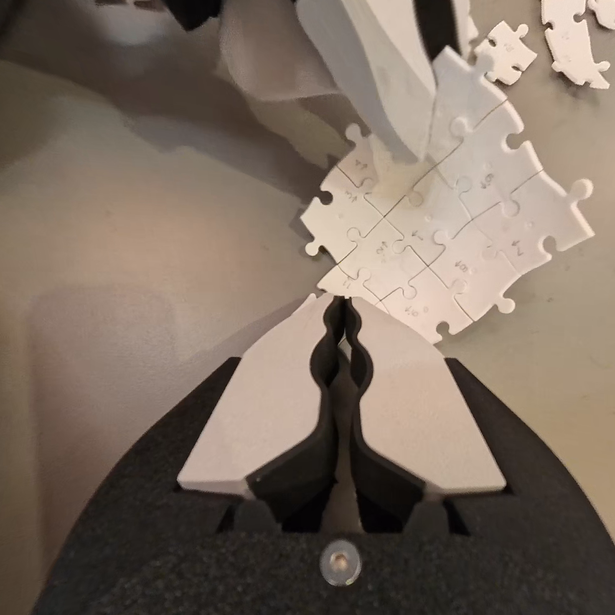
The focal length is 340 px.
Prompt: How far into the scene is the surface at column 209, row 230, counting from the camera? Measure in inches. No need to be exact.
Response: About 6 inches.

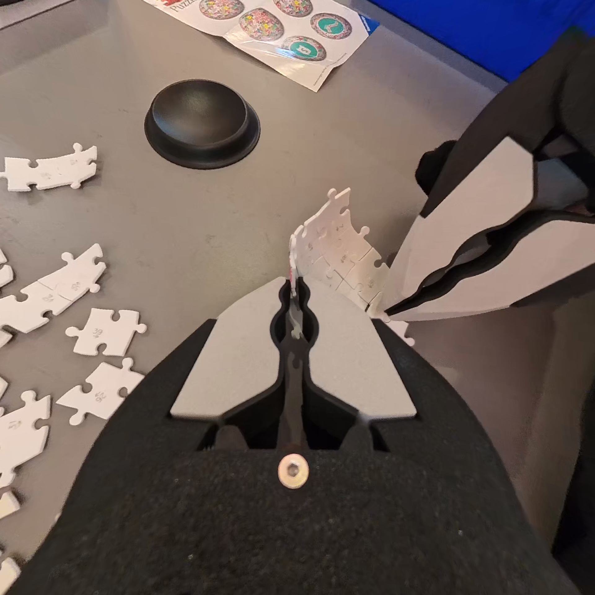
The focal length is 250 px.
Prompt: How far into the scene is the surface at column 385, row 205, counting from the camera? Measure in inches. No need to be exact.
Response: About 8 inches.

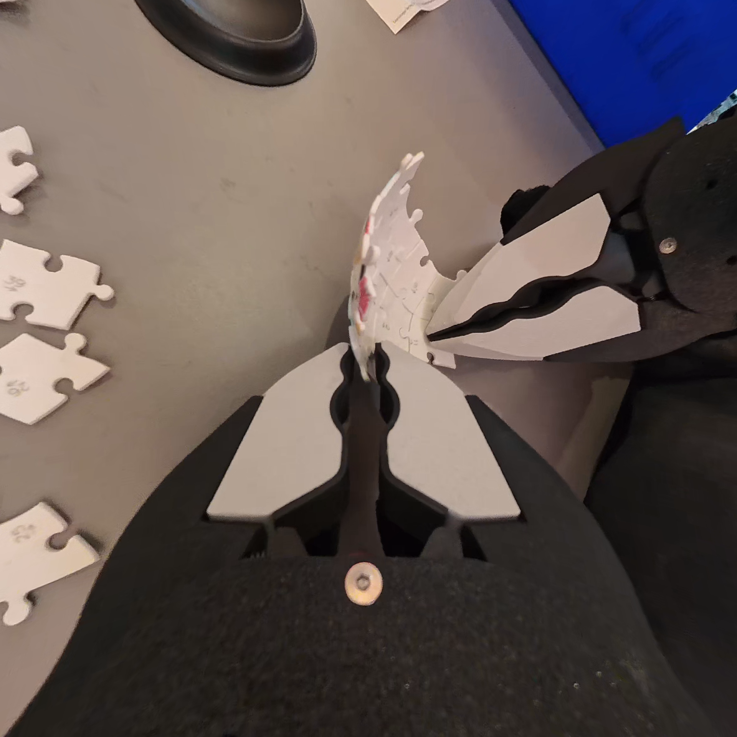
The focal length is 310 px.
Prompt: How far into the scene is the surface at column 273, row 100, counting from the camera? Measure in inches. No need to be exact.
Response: About 6 inches.

